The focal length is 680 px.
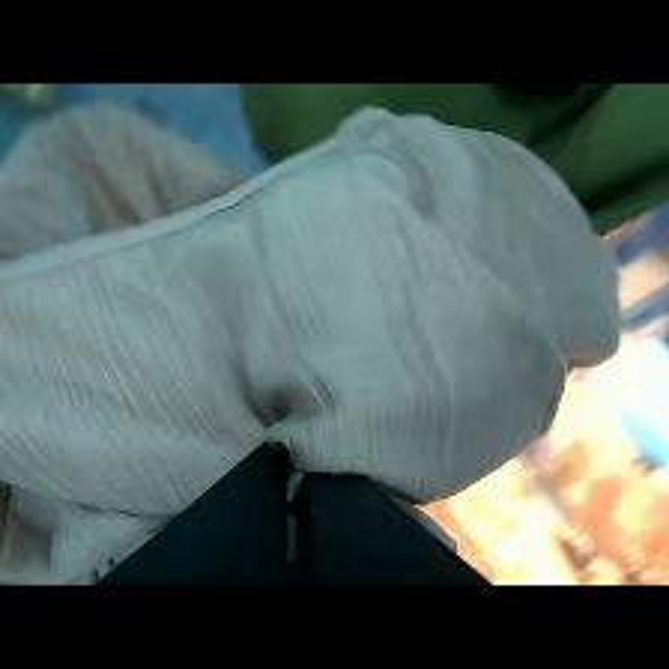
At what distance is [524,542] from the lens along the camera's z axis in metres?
0.360

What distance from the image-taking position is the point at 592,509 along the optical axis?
0.354 meters

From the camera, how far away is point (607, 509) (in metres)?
0.352

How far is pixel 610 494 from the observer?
353mm

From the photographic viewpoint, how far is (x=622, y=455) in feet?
1.170
